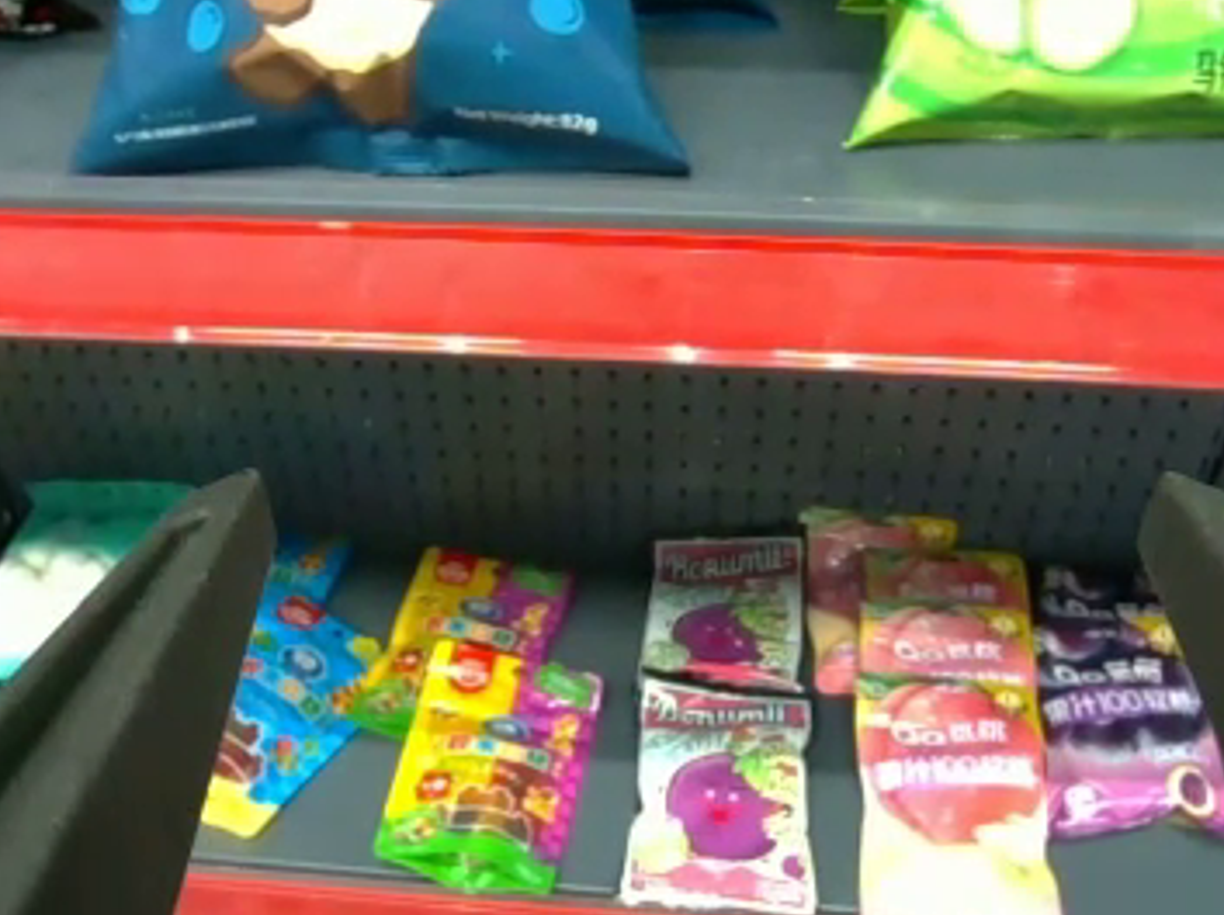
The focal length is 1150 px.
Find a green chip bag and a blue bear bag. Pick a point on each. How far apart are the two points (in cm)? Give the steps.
Green chip bag: pixel (1090, 25), depth ≈ 38.7 cm
Blue bear bag: pixel (372, 43), depth ≈ 35.9 cm
Gap across the image ≈ 23.8 cm
Depth gap = 38.7 − 35.9 = 2.8 cm
Distance = √(gap across the image² + depth gap²) = √(23.8² + 2.8²) = 24.0 cm
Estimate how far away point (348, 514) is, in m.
0.904
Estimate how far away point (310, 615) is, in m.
0.812
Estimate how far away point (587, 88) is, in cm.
36.8
